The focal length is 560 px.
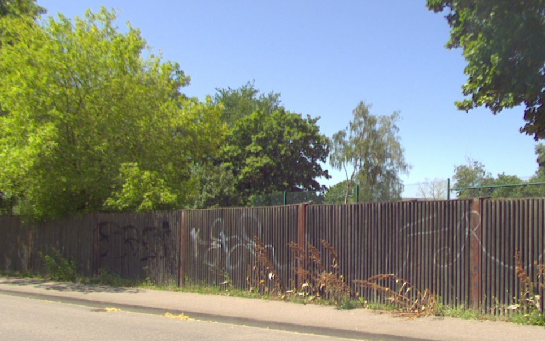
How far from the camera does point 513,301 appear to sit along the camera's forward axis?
9.13m

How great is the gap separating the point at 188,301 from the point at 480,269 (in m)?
6.39

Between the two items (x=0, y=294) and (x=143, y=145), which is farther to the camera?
(x=143, y=145)

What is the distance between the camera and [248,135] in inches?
2706

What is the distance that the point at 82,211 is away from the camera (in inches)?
744

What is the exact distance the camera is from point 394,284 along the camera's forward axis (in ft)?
35.1

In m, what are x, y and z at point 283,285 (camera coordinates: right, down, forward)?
(0.26, 2.50, 12.52)

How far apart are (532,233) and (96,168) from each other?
44.4ft

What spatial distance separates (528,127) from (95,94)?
1373cm

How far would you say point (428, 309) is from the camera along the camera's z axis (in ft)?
33.1

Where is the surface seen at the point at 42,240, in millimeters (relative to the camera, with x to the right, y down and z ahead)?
(-7688, 2311, 19620)

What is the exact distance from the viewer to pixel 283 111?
66344 mm

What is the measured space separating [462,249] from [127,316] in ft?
21.4

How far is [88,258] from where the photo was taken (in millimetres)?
17736

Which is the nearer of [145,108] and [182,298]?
[182,298]

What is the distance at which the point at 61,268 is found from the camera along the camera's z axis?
17.5m

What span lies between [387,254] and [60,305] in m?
7.84

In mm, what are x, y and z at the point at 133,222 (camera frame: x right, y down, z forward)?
(-3944, 1453, 16429)

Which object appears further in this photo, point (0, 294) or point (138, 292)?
point (0, 294)

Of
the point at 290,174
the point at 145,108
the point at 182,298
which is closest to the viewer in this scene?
the point at 182,298

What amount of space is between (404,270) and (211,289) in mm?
5264

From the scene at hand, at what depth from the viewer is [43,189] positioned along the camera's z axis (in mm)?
16630

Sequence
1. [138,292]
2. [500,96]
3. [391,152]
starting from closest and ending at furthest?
[138,292] → [500,96] → [391,152]
